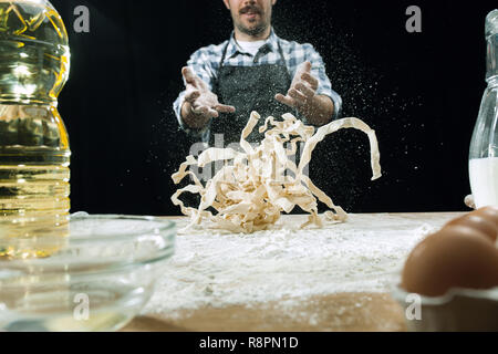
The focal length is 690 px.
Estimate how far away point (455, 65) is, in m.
2.389
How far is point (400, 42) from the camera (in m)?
2.355
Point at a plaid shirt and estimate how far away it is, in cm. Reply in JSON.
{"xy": [261, 58], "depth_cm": 233.0}
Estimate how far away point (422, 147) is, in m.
2.462
